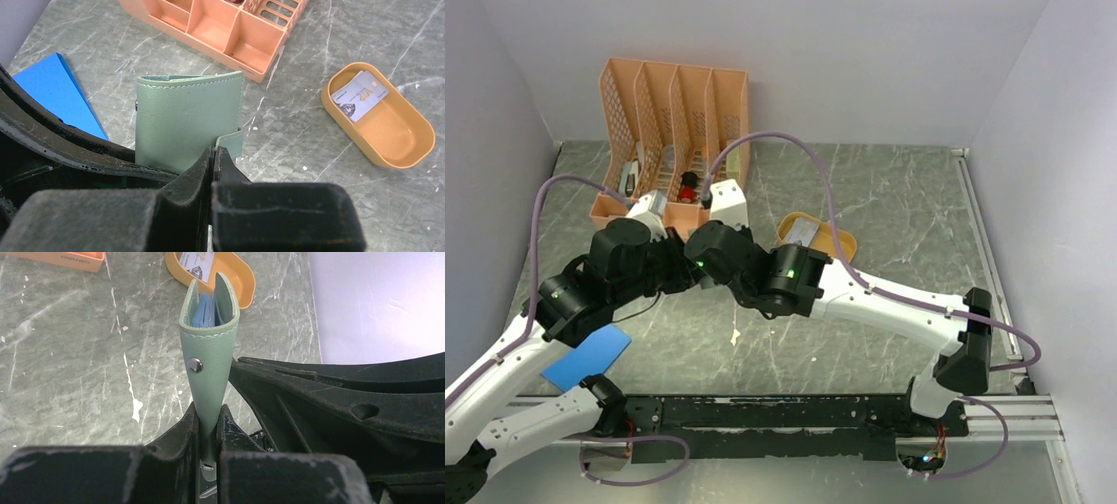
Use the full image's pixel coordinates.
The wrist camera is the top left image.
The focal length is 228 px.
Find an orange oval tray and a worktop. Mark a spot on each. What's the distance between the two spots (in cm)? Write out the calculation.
Orange oval tray: at (407, 157), depth ≈ 38.7 cm
Worktop: at (294, 131), depth ≈ 41.8 cm
Offset in the image plane ≈ 19.1 cm
Depth offset = 41.8 - 38.7 = 3.1 cm
Distance = √(offset in the image plane² + depth offset²) = √(19.1² + 3.1²) = 19.3 cm
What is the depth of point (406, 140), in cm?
40.1
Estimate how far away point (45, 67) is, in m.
0.44
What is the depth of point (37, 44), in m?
0.47
